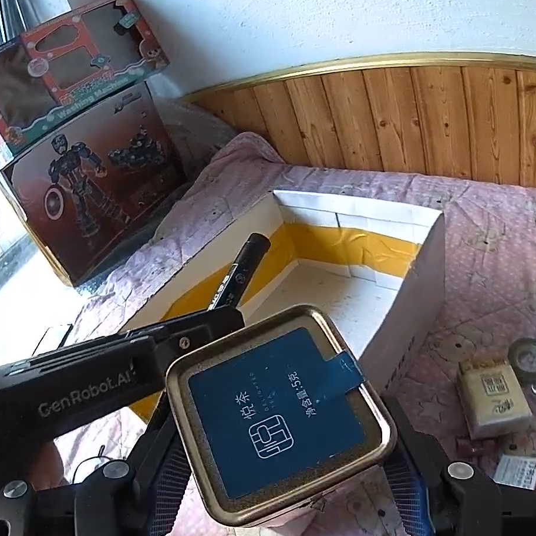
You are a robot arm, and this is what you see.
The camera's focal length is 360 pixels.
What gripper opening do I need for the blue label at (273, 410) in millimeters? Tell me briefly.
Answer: Maybe 40 mm.
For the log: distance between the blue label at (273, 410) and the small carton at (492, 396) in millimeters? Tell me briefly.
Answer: Estimated: 256 mm.
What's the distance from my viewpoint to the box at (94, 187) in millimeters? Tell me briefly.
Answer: I'd estimate 722 mm.
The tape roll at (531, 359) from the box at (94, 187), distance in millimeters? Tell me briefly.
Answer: That's roughly 876 mm.
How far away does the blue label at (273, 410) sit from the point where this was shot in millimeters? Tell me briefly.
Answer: It's about 82 mm away.
